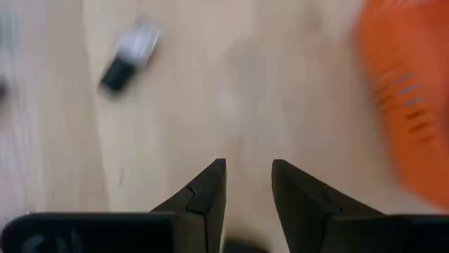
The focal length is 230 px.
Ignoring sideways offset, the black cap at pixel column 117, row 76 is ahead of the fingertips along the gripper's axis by 3 in.
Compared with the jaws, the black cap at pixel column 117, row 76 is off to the left.
